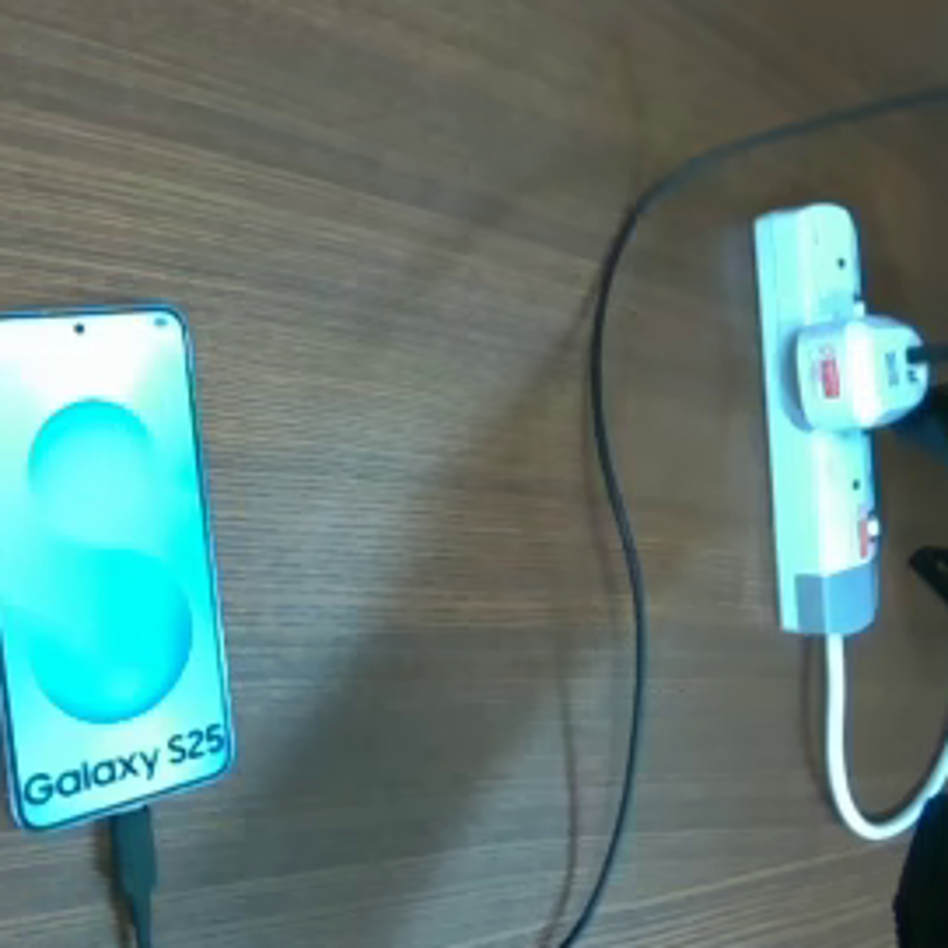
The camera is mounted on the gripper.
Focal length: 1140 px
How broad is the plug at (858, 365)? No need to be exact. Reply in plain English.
A gripper closing on the plug at (858, 365) needs an opening of about 6 cm.
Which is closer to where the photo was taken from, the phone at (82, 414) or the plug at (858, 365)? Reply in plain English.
When the phone at (82, 414) and the plug at (858, 365) are compared by distance to the camera, the closer is the phone.
